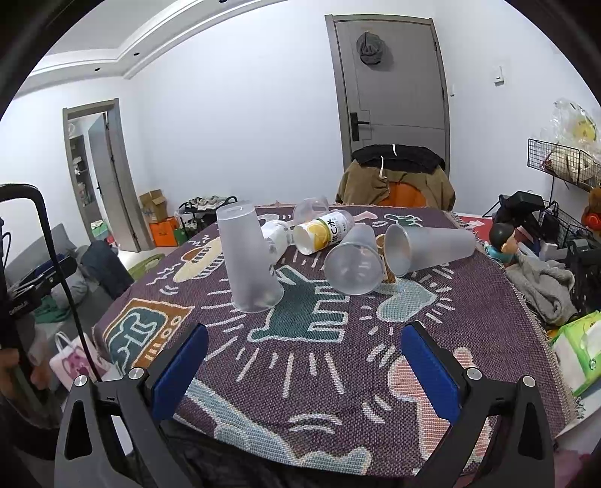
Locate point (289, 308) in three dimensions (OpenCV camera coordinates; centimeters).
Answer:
(-2.2, 7.4, 33.7)

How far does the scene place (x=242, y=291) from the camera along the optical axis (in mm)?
323

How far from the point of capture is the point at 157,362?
69mm

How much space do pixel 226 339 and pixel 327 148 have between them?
1.756 metres

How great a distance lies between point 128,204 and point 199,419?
307.4cm

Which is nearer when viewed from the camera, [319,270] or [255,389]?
[255,389]

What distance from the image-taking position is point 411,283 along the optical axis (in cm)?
34.6

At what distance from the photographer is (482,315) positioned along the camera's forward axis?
9.85 inches

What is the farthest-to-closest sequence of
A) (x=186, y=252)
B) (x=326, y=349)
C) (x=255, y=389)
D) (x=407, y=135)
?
(x=407, y=135), (x=186, y=252), (x=326, y=349), (x=255, y=389)

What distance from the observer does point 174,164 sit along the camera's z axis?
2.077 metres

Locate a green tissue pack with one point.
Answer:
[575, 349]

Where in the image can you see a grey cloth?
[545, 285]

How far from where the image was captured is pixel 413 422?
16.2 centimetres

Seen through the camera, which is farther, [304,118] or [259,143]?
[259,143]

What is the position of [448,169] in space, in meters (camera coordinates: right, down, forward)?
(1.173, -0.721, 1.514)

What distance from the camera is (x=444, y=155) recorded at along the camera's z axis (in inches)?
58.23

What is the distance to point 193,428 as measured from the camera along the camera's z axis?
17.6cm

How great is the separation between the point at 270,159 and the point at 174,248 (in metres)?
1.553

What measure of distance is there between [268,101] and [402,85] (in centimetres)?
109.2
